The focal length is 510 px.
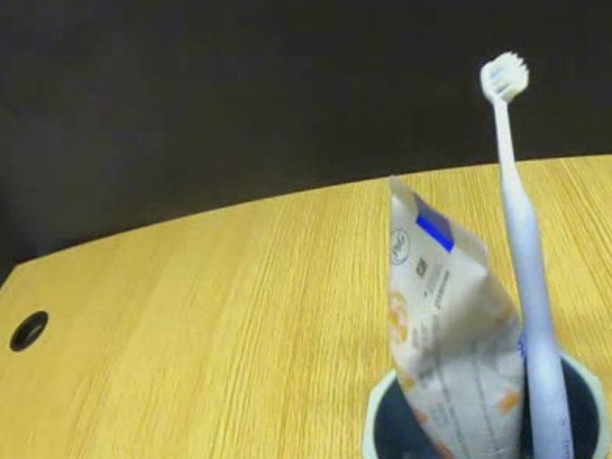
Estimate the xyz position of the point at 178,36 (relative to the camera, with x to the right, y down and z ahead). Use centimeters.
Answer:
(-12.4, -18.4, 39.0)

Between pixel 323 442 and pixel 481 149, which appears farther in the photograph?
pixel 481 149

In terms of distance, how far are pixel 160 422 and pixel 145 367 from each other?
0.193 ft

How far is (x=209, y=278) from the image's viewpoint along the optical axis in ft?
1.334

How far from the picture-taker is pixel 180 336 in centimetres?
35.6

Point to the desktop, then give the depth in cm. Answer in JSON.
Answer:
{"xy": [169, 412], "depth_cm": 29.5}

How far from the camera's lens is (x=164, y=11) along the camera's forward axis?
37.6 cm

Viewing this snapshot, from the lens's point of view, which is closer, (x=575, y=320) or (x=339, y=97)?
(x=575, y=320)

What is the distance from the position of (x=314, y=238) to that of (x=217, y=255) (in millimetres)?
90

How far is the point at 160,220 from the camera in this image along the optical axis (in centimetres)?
53.2

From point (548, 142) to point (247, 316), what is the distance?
11.66 inches

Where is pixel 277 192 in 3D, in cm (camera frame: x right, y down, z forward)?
(-2.9, -4.0, 48.7)

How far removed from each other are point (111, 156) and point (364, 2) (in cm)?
28.6

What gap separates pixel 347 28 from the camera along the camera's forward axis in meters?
0.365

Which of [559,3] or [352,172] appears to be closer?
[559,3]

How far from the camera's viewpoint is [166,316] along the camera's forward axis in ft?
1.262

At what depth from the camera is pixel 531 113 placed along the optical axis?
14.98 inches

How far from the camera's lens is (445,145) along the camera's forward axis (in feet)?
1.387
